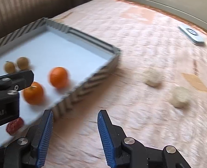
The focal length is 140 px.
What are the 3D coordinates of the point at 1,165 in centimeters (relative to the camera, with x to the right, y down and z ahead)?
(-5.3, 4.7, 5.4)

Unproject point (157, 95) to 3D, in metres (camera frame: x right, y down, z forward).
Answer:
(0.088, 0.019, 0.218)

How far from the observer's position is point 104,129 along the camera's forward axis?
3.84 inches

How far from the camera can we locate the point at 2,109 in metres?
0.07

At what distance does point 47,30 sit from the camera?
319 mm

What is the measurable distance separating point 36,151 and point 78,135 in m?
0.10

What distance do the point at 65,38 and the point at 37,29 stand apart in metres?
0.08

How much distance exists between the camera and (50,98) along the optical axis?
19.4 cm

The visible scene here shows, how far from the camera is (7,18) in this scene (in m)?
0.34

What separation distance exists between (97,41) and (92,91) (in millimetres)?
95

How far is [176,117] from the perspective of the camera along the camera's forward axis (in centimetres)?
19.3

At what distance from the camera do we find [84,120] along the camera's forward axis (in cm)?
17.9

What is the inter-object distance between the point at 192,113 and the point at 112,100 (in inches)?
5.49

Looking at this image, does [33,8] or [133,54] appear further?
[33,8]

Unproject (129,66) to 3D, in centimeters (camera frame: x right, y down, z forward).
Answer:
(4.7, -3.1, 25.5)

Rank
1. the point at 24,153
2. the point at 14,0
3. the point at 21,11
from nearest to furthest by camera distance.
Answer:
the point at 24,153 → the point at 14,0 → the point at 21,11

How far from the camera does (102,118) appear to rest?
0.11 metres

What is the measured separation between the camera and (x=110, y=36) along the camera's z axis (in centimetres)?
32.3

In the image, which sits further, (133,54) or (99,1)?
(99,1)

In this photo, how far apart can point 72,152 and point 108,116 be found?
0.08 m

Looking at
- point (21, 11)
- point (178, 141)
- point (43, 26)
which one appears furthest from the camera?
point (21, 11)

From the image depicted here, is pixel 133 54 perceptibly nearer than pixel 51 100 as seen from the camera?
No

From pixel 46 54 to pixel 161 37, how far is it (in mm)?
288
